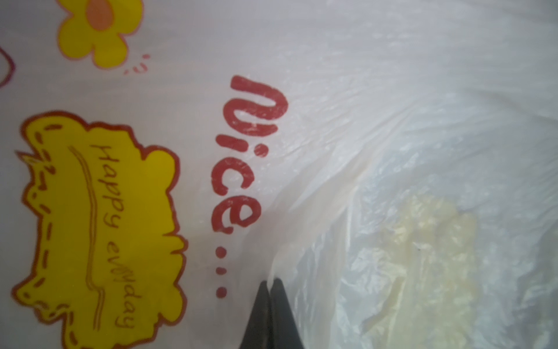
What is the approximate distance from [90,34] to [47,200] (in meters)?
0.08

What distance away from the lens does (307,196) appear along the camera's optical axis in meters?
0.10

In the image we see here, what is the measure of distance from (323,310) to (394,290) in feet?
0.13

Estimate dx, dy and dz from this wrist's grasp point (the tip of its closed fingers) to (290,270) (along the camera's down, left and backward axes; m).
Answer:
(-0.006, -0.008, -0.005)

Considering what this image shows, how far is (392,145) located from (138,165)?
5.16 inches

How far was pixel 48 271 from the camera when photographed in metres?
0.09

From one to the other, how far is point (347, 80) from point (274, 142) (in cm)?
4.8

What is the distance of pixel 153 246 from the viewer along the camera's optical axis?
3.87 inches

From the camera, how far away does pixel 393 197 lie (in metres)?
0.10

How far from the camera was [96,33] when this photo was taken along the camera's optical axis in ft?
0.32

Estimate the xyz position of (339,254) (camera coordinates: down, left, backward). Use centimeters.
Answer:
(3.7, -3.4, -10.1)

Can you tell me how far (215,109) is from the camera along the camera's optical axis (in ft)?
0.34

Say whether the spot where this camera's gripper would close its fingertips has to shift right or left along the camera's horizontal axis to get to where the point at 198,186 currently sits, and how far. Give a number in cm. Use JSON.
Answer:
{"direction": "left", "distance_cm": 3.9}

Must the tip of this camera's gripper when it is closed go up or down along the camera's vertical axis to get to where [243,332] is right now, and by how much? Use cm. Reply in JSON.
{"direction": "down", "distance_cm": 2.3}

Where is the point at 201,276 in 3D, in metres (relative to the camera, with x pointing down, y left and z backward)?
(0.047, 0.037, -0.100)

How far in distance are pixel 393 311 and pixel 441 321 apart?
0.091 ft

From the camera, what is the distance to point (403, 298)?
4.06 inches

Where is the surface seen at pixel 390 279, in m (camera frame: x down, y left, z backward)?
(0.050, -0.062, -0.103)

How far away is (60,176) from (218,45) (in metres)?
0.10

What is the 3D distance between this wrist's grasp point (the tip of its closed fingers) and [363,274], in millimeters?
47

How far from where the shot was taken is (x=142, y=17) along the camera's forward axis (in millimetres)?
100

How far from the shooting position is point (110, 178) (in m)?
0.10
